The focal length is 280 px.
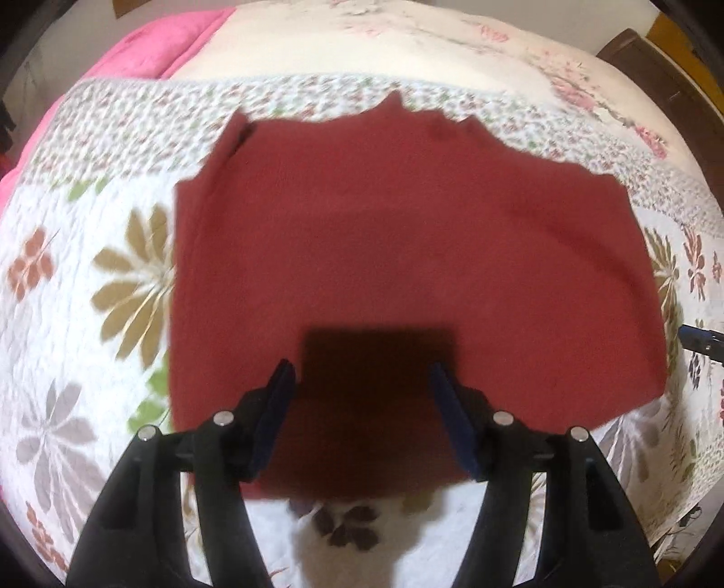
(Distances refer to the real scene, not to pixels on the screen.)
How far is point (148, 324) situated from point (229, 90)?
0.906ft

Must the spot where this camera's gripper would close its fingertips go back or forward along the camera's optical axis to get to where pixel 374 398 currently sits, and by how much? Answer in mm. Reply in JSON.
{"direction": "forward", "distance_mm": 27}

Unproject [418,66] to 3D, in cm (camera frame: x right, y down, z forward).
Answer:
(7.7, -32.2, 28.2)

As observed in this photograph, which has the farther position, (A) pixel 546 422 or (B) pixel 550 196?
(B) pixel 550 196

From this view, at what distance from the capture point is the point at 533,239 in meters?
0.21

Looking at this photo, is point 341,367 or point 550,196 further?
point 550,196

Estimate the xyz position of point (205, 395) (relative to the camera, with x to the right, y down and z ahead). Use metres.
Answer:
(-0.098, 0.062, 0.144)

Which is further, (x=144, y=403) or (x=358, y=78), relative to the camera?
(x=358, y=78)

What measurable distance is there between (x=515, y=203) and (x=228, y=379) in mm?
271

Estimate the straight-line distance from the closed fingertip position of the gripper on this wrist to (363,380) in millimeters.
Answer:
34

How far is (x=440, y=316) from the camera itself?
179mm

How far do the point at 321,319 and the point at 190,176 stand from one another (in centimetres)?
17.6

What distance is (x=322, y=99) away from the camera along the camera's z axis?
0.751 feet

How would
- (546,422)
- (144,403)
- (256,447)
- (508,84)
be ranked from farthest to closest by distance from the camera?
(508,84), (546,422), (144,403), (256,447)

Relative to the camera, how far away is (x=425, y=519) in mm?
138

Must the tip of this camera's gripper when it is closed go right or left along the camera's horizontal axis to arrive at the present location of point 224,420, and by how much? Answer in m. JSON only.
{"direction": "left", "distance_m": 0.044}

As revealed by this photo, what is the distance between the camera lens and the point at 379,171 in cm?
20.1

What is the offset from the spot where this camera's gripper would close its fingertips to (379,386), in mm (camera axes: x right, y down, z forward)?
(10, 20, 30)

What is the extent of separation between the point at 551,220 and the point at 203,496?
0.30 m

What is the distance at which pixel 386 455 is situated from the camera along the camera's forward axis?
5.82 inches

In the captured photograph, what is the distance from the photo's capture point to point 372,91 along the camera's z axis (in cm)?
24.6

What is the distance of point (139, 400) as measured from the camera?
0.453 ft

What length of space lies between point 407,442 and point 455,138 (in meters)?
0.27

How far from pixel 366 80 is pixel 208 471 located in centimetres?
36.4

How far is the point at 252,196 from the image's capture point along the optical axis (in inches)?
7.10

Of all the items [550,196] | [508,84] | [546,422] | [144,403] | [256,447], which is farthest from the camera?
[508,84]

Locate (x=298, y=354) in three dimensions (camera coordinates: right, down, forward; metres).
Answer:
(-0.039, 0.035, 0.161)
